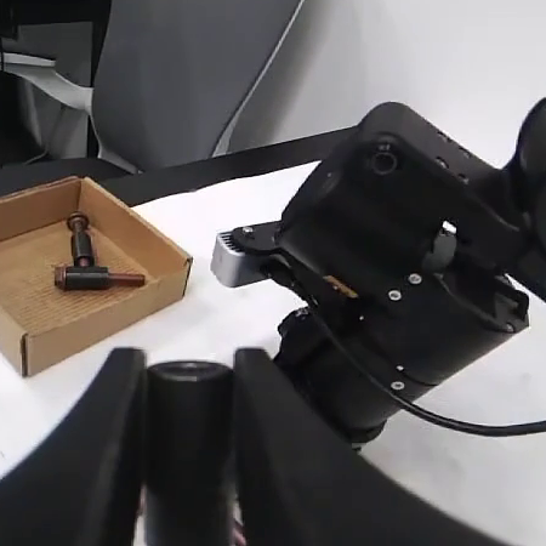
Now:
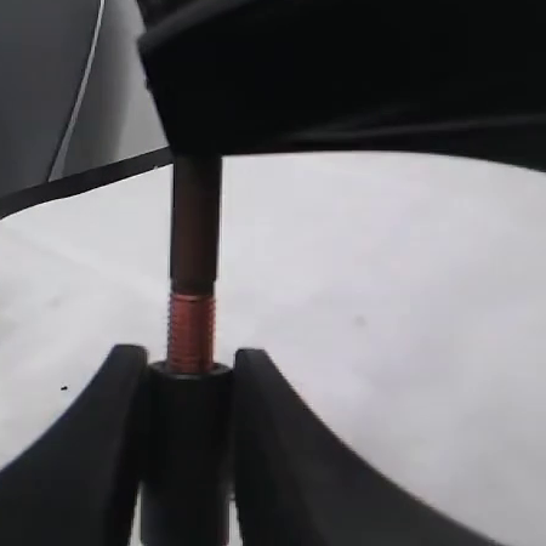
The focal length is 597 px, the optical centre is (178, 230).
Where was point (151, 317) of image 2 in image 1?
hidden
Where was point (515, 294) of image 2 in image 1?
out of view
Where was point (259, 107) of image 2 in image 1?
moved
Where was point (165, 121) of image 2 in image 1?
moved
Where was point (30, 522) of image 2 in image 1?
on the gripper
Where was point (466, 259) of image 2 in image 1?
out of view
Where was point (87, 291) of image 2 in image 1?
[273, 288]
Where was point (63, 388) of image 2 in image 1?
hidden
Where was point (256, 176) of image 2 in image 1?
hidden
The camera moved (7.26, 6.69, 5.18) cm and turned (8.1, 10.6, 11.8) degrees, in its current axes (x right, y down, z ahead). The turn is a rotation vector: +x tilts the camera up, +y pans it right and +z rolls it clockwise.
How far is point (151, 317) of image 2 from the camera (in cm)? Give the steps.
In image 1: hidden, so can't triangulate
Depth ≈ 42.8 cm
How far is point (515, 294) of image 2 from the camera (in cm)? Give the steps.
In image 1: out of view, so can't triangulate
Depth ≈ 46.3 cm
